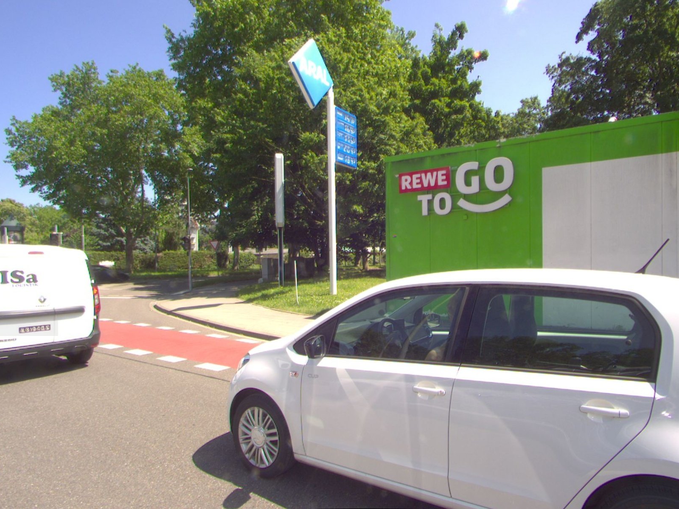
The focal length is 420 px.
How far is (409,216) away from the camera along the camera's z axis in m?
9.92

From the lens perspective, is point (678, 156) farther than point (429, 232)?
No

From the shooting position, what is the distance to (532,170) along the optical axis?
8.26 metres

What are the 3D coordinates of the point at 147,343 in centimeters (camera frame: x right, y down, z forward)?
(-369, 166, 826)

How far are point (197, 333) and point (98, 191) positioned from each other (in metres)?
40.8

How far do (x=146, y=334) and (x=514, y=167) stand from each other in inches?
337

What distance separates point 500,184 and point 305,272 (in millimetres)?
21550

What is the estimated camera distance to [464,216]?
29.9 feet

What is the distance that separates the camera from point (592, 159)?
7.67 m

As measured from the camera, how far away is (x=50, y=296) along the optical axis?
596 centimetres

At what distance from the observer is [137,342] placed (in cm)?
843

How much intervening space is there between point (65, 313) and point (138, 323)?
522cm

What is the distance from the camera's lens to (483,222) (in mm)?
8843

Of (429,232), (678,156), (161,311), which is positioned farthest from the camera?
(161,311)

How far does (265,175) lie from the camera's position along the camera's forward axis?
2304 cm

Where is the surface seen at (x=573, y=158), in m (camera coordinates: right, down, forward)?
(4.53, -1.78, 7.84)

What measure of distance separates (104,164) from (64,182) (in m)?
9.26

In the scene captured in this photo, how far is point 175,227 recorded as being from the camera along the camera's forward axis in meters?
65.1

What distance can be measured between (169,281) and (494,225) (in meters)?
30.2

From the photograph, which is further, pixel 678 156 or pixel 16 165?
pixel 16 165

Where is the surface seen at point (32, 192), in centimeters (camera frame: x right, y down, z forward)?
(-2826, -551, 4042)

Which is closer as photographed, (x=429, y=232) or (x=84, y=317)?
(x=84, y=317)

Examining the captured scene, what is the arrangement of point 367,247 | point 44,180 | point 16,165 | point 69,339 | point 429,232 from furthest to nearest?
point 44,180
point 16,165
point 367,247
point 429,232
point 69,339
